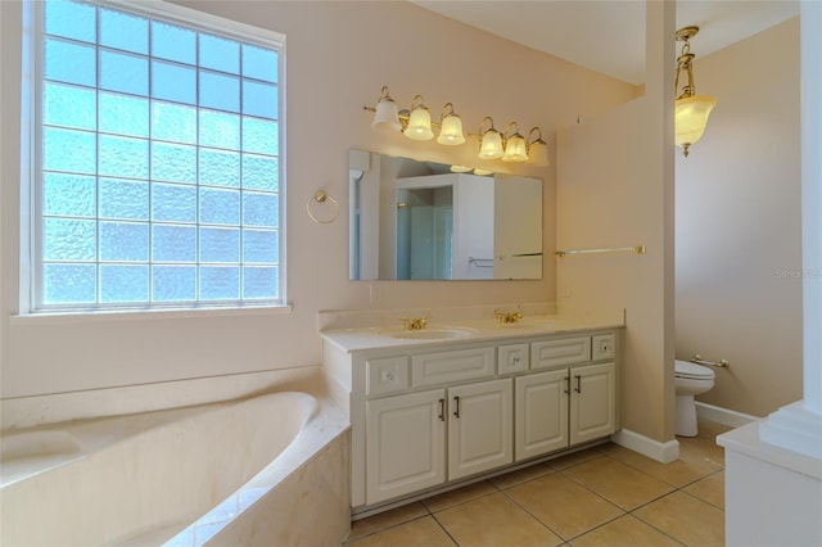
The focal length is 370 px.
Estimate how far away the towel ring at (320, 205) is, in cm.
206.7
